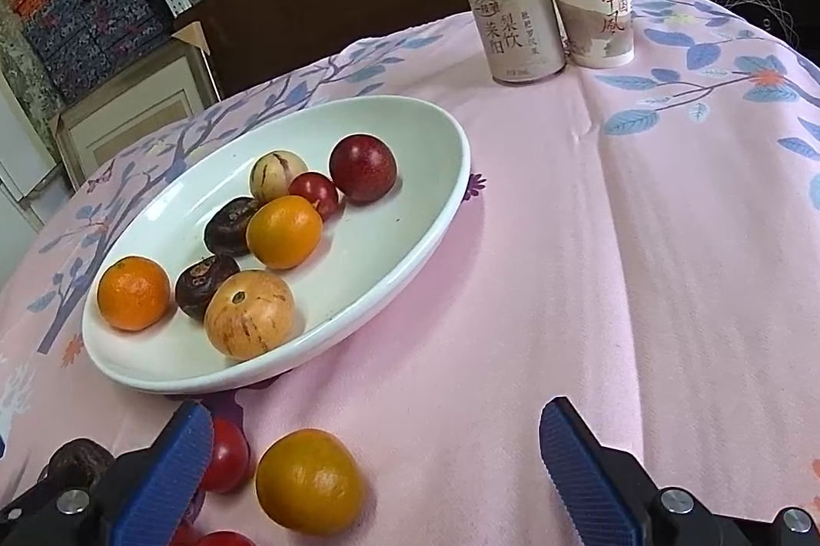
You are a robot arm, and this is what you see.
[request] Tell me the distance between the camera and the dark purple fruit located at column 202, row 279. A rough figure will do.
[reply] Close to 24 cm.
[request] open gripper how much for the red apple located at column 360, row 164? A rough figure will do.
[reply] 4 cm or so.
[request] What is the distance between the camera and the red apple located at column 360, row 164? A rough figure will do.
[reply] Approximately 26 cm.
